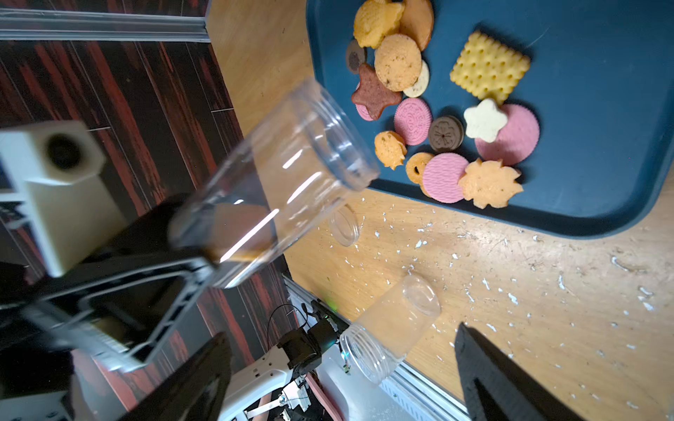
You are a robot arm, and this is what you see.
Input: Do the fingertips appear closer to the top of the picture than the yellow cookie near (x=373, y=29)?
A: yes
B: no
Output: B
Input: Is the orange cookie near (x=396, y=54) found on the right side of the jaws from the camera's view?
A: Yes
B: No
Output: A
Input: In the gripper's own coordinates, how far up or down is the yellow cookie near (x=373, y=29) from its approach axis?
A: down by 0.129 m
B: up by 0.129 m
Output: B
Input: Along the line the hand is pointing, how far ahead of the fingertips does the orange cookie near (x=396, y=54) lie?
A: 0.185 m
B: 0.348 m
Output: A
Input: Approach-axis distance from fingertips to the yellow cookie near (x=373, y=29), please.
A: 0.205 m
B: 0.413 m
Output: A
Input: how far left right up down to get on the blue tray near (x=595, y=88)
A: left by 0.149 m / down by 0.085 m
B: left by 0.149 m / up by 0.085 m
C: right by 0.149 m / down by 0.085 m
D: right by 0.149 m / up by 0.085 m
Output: D
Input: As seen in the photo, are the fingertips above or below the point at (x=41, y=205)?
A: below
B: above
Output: A
